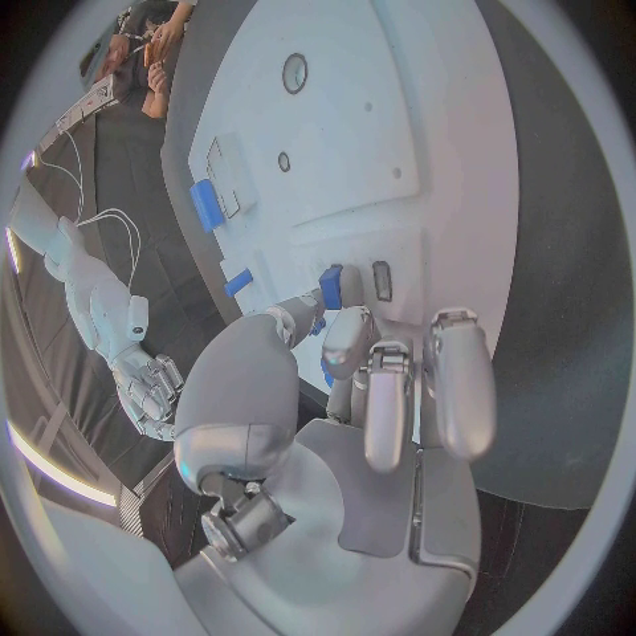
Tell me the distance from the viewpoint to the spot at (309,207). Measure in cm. ~11.8 cm
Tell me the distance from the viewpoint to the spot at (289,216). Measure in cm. ~13.5 cm
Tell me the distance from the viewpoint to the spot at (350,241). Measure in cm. ~11.3 cm
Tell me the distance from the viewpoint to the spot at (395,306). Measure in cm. ~11.4 cm
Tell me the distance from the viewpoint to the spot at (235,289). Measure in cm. ~21.1 cm
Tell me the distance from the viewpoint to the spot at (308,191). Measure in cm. ~11.2 cm
